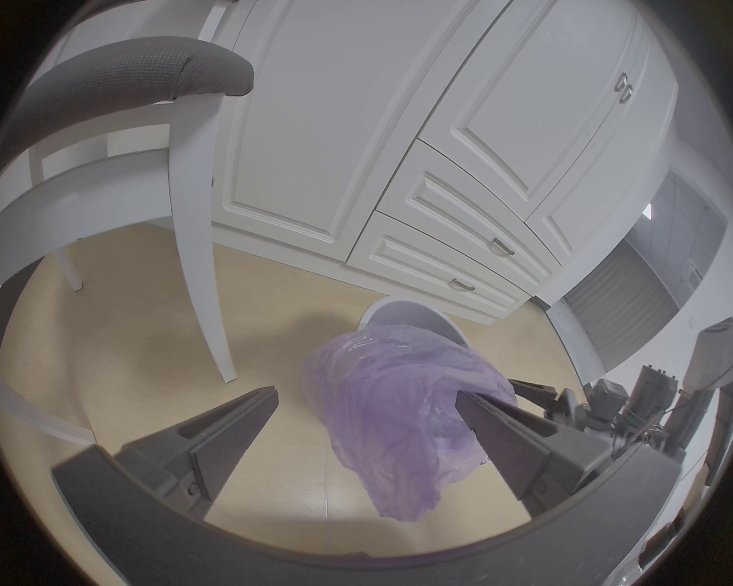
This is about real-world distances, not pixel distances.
Measured point to point, pixel (449,261) and pixel (512,330) are 33.0 in apart.
Between pixel (344,261) and pixel (280,154), the one lying at greater depth is pixel (344,261).
Relative to the camera, pixel (530,326) sits at a depth of 48.6 in.
The estimated depth of pixel (512,330) from the camera is 39.9 in.
The picture puts pixel (480,326) at a depth of 33.8 in.
Of pixel (449,261) and pixel (252,327), the one sitting further away is pixel (449,261).
The direct distance between pixel (252,327) and pixel (480,326) works out to 36.4 in.
